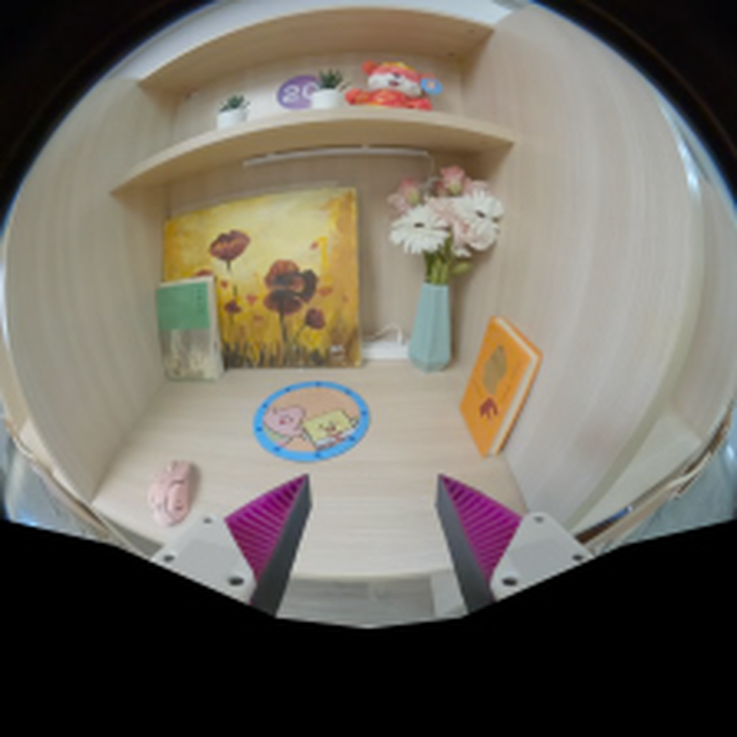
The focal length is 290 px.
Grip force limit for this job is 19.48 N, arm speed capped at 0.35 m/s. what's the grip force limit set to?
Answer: 19.48 N
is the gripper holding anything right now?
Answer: No, the jaws are open with nothing between them.
What's the camera depth reading for the small pink mouse near (172, 491)? I need it in mm. Return JSON.
Answer: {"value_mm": 317}
Taking depth into account, what's the distance between the point near (498, 383) and the small pink mouse near (172, 491)? I need it in mm. Return JSON.
Answer: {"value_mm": 520}
camera to the point near (185, 317) longer than camera to the point near (498, 383)? Return JSON.
Answer: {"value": true}
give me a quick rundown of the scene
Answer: A pale wooden desk nook with a shelf above it, holding small potted plants and a red plush-looking figure. On the desk are a yellow painting of poppies, a vase of flowers, a green and an orange book, a round cartoon mat and a pink mouse. Two gripper jaws reach in from the bottom.
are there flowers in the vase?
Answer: Yes, the vase holds pink and white flowers.
